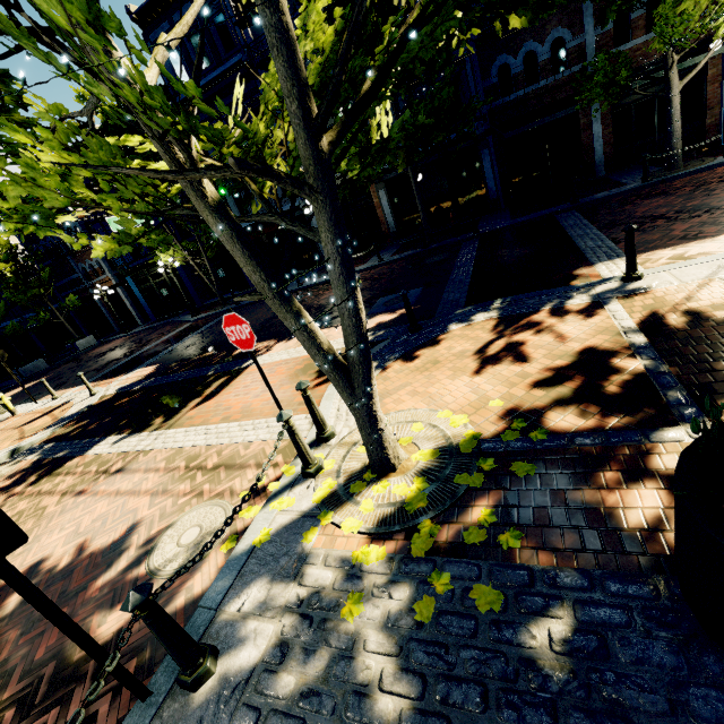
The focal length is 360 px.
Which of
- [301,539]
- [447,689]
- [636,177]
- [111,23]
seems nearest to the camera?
[111,23]

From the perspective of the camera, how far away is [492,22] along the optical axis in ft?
46.8

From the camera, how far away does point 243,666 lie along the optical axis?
8.48 feet

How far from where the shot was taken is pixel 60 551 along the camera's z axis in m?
4.91

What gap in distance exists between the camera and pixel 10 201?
261cm

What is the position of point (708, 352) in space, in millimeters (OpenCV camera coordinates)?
(3663, -102, 3824)

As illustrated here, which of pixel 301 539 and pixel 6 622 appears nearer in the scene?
pixel 301 539

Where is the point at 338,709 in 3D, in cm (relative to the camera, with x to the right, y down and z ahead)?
(-14, 209, 217)

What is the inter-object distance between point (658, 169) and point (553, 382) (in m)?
13.6

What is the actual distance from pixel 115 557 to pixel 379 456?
353 cm

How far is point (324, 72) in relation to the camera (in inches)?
124

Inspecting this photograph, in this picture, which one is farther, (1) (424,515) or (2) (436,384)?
(2) (436,384)

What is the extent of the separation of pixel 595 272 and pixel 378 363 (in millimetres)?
4575

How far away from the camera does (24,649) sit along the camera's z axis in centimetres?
362

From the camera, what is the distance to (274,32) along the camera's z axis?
7.64 ft

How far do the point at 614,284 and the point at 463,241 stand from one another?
862cm

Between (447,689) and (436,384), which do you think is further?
(436,384)

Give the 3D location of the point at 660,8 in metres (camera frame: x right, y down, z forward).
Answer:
(7.58, -8.99, 9.20)

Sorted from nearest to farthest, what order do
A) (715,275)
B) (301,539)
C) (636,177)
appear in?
1. (301,539)
2. (715,275)
3. (636,177)

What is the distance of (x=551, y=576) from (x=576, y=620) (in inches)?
11.0

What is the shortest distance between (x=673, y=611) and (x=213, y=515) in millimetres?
4342

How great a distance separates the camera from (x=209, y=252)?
19.9 m

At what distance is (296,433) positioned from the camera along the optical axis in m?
4.05
